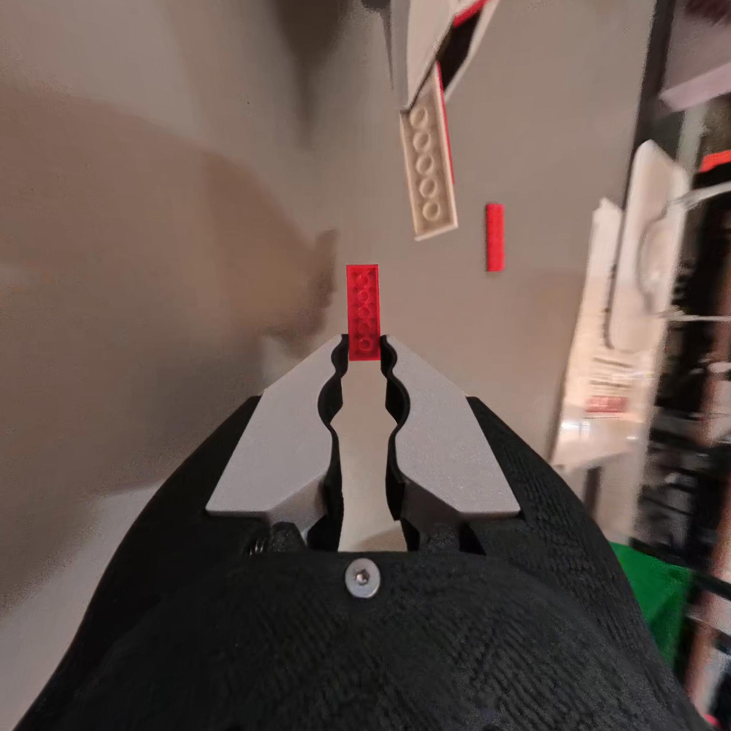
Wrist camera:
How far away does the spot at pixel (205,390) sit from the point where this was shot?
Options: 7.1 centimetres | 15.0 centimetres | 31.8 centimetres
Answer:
15.0 centimetres
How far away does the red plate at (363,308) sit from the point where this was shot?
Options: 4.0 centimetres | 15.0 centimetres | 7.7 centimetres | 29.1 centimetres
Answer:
15.0 centimetres
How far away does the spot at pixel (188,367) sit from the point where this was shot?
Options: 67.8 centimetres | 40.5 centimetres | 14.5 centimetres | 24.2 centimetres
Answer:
14.5 centimetres
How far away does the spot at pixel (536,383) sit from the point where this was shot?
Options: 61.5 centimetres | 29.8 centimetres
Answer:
29.8 centimetres
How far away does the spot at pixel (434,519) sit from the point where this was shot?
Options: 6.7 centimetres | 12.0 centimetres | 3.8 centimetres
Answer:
6.7 centimetres
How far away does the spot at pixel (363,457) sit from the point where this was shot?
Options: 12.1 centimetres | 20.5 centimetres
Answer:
20.5 centimetres
